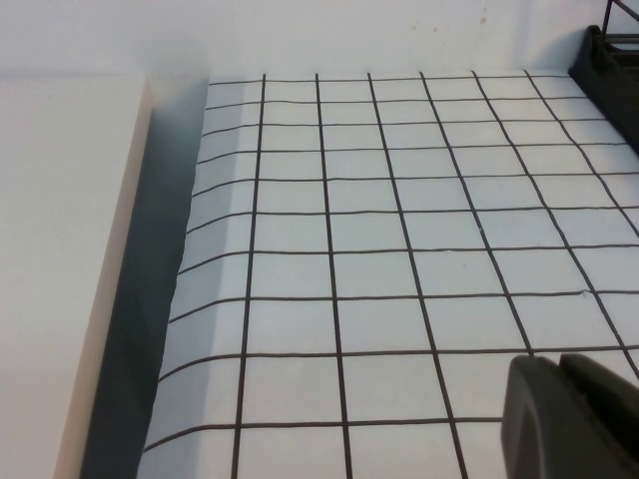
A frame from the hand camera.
Prompt: Give a pixel on the pale raised ledge, and its distance along the optical axis in centimetres.
Response: x=60, y=249, 39 cm

